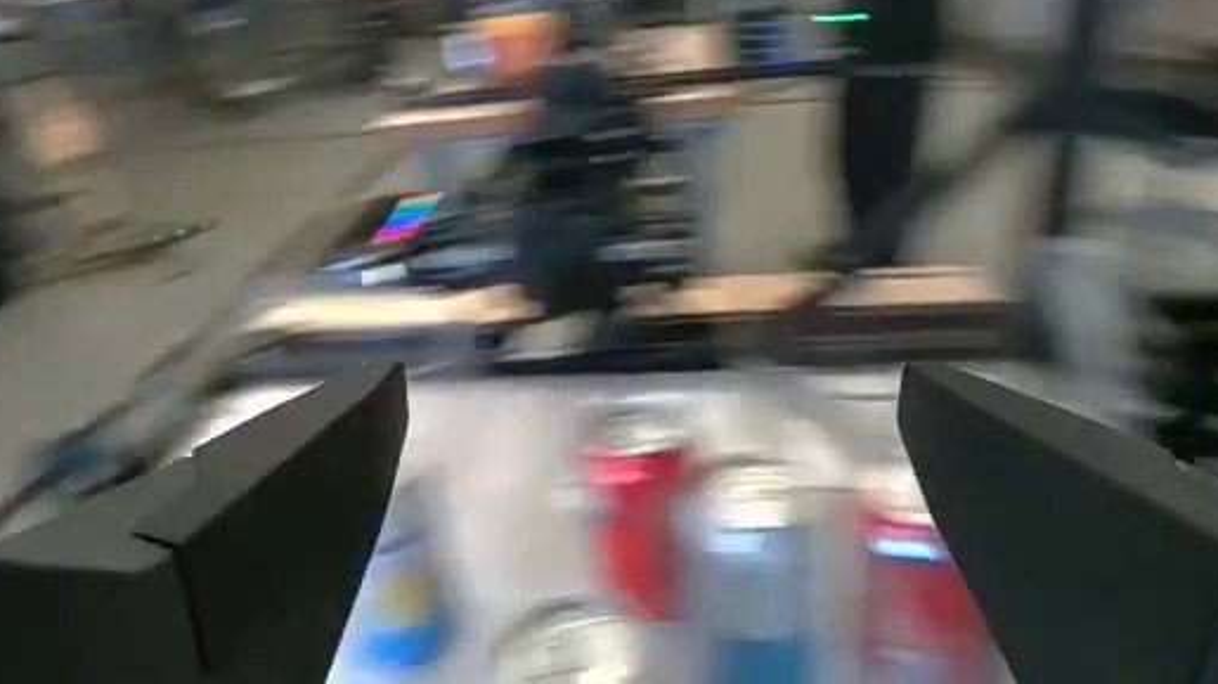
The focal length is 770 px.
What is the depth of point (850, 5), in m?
2.202
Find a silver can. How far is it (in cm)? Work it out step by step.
Position in the image: (571, 644)
Endpoints: (500, 641), (642, 641)
Apparent size = 642 - 500 = 142 px
Real size ≈ 5.7 cm
Depth = focal length × real size / apparent size = 770 × 5.7 / 142 = 30.9 cm
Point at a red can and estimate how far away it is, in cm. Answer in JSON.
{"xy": [639, 564], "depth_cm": 41.8}
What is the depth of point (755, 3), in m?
2.394
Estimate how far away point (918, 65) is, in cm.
219.6
